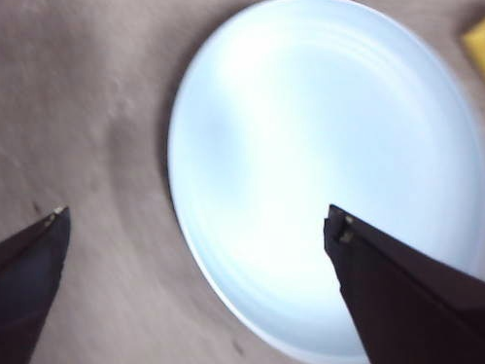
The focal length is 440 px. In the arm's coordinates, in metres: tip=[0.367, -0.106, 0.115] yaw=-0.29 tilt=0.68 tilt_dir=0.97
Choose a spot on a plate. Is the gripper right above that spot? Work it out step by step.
Plate: pixel (313, 104)
Spot straight below the gripper: (151, 240)
Error right in the image ≈ 0.097 m
Error up in the image ≈ 0.081 m
Image right, in the arm's axes = (cos(yaw), sin(yaw)) = (cos(-0.29), sin(-0.29)) = (0.958, -0.286)
Image up, in the arm's axes = (-sin(yaw), cos(yaw)) = (0.286, 0.958)
Move = error right × image right + error up × image up = 0.097 × (0.958, -0.286) + 0.081 × (0.286, 0.958) = (0.116, 0.050) m
New position = tip + move = (0.367, -0.106) + (0.116, 0.050) = (0.483, -0.056) m
Distance to move = √(0.116² + 0.050²) = 0.126 m
Lined up (within 0.02 m)? 0.126 ≥ 0.02, so no
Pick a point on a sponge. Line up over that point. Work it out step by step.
Sponge: pixel (484, 39)
Spot straight below the gripper: (151, 240)
Error right in the image ≈ 0.234 m
Error up in the image ≈ 0.141 m
Image right, in the arm's axes = (cos(yaw), sin(yaw)) = (cos(-0.29), sin(-0.29)) = (0.958, -0.286)
Image up, in the arm's axes = (-sin(yaw), cos(yaw)) = (0.286, 0.958)
Move = error right × image right + error up × image up = 0.234 × (0.958, -0.286) + 0.141 × (0.286, 0.958) = (0.264, 0.068) m
New position = tip + move = (0.367, -0.106) + (0.264, 0.068) = (0.631, -0.038) m
Distance to move = √(0.264² + 0.068²) = 0.273 m
Already lined up (within 0.02 m)? 0.273 ≥ 0.02, so no
